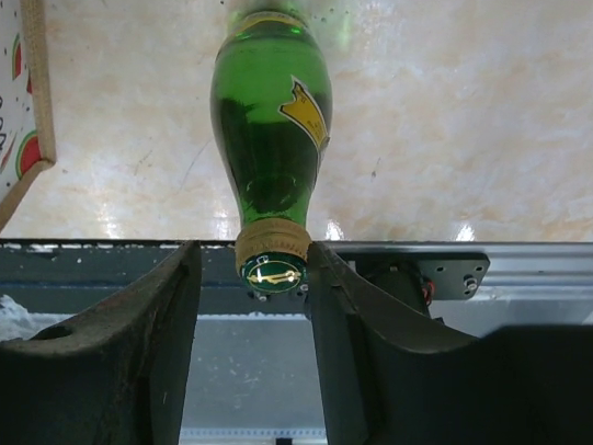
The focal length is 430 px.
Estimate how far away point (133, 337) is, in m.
0.07
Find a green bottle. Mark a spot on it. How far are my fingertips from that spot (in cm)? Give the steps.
Where the fingertips would meet: at (255, 247), depth ≈ 14.9 cm
Green bottle: at (270, 92), depth ≈ 19.4 cm
Forward = object depth - fingertip depth = 19.4 - 14.9 = 4.5 cm
Right of the fingertips ≈ 0.6 cm
Down from the fingertips ≈ -6.4 cm
Straight-line distance = sqrt(forward^2 + right^2 + down^2) = sqrt(4.5^2 + 0.6^2 + (-6.4)^2) = 7.8 cm
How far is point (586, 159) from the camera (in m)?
0.36
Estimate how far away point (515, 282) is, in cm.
46.4
